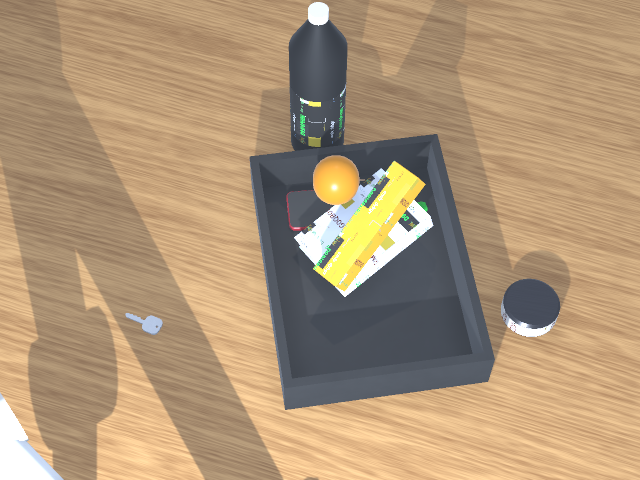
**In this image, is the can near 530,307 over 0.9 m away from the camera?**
yes

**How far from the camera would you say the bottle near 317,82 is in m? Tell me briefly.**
I'd say 1.75 m.

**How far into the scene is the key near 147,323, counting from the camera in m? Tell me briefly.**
It's 1.75 m away.

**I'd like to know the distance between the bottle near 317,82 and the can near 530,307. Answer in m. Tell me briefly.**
About 0.46 m.

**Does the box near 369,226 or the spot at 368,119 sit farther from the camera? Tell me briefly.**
That's the spot at 368,119.

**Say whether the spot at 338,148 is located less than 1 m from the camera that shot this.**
no

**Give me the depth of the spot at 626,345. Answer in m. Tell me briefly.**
Around 1.74 m.

